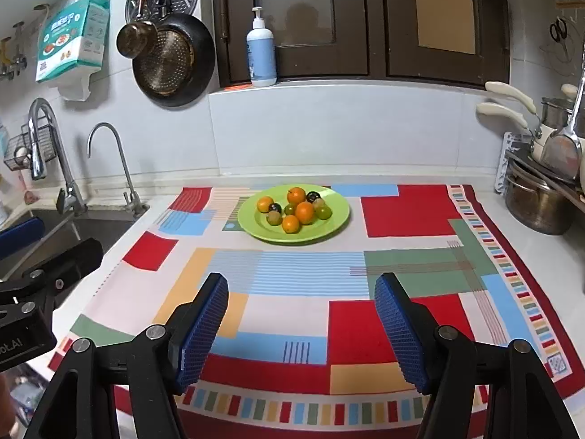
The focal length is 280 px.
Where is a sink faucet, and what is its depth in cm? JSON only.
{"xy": [69, 198], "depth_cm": 60.9}
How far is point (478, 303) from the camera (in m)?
0.313
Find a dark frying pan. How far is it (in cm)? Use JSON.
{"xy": [174, 72], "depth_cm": 51.2}
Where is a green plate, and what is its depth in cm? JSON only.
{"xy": [253, 222], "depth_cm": 52.1}
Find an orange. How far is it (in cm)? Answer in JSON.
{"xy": [303, 210], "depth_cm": 50.3}
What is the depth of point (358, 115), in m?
0.574
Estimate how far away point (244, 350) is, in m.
0.289
